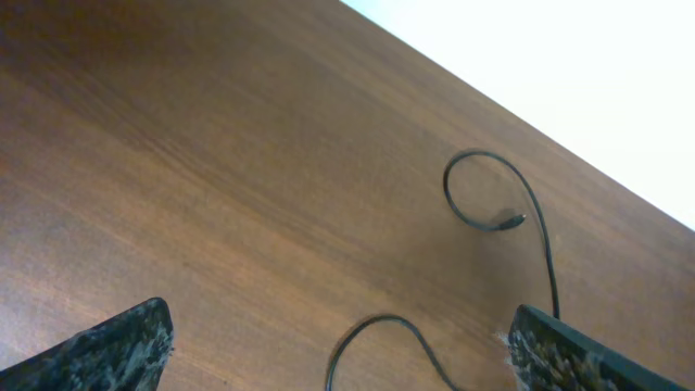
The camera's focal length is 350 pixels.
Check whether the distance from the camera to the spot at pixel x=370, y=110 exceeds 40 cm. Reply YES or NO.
YES
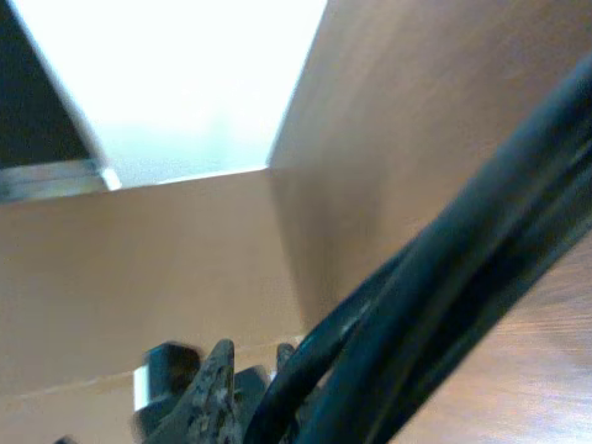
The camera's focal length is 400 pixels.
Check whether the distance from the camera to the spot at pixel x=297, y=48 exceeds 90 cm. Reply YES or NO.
NO
